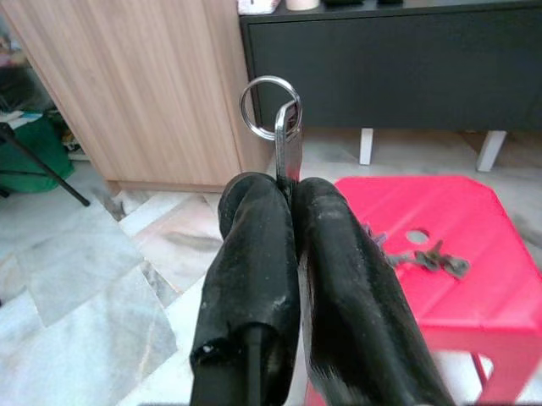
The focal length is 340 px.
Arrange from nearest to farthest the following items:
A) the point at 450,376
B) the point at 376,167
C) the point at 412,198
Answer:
the point at 412,198 < the point at 450,376 < the point at 376,167

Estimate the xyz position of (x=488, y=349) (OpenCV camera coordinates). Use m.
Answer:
(0.260, 0.182, 0.398)

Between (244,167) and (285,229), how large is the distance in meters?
1.010

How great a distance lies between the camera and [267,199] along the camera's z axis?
75mm

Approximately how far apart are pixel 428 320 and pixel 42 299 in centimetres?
105.3

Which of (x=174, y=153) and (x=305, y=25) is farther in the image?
(x=174, y=153)

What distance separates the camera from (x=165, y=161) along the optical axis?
1120 mm

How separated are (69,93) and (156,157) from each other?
30.4cm

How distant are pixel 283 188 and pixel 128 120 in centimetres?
105.7

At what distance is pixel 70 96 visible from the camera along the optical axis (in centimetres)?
101.8

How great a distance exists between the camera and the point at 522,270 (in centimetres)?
41.6

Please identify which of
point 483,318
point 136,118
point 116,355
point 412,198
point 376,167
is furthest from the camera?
point 376,167

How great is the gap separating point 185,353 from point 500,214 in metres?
0.736

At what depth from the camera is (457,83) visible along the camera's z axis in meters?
0.913

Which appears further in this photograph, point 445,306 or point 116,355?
point 116,355

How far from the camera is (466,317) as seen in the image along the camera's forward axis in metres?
0.385

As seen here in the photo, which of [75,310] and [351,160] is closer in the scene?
[75,310]

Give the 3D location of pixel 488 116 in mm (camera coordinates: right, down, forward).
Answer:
(621, -222, 954)

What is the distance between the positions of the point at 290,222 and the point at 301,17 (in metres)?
0.944

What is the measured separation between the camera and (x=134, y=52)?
877 mm

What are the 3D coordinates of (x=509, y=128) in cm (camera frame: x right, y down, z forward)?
(68.8, -19.1, 96.5)

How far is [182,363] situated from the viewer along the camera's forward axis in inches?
32.38

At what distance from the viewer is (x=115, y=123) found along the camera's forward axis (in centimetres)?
105.6
